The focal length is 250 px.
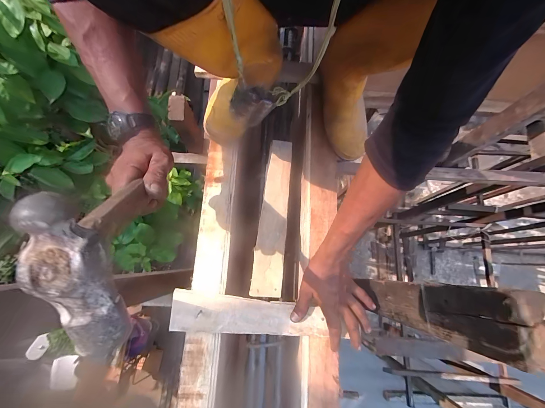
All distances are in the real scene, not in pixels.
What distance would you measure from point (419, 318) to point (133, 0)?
49.9cm

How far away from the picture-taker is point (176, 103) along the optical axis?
2.398 ft

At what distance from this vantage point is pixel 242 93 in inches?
15.96

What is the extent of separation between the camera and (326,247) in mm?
402

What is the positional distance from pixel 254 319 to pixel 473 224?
2.331 meters

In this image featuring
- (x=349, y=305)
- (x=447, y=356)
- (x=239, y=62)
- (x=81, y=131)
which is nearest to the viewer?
(x=239, y=62)

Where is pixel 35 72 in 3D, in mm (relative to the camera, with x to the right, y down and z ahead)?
(-838, -464, 883)

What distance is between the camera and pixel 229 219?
1.674 ft

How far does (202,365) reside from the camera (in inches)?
17.48

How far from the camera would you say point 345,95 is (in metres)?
0.487

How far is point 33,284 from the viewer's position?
0.123 meters

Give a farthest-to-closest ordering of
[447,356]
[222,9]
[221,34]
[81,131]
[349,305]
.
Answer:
[447,356] > [81,131] > [349,305] > [221,34] > [222,9]

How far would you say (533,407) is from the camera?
58.19 inches

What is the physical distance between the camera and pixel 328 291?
419 mm

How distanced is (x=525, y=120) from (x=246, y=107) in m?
0.785

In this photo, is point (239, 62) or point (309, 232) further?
point (309, 232)

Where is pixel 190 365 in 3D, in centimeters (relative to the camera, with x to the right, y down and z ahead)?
(-14.5, 28.8, 44.4)

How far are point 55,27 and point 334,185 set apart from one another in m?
1.034

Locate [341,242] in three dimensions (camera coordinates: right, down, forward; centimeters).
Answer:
(10.8, 6.1, 39.0)

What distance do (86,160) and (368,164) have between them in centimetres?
125.0

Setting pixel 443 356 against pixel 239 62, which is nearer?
pixel 239 62

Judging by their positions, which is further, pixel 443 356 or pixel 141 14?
pixel 443 356

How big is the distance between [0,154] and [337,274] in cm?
131.4
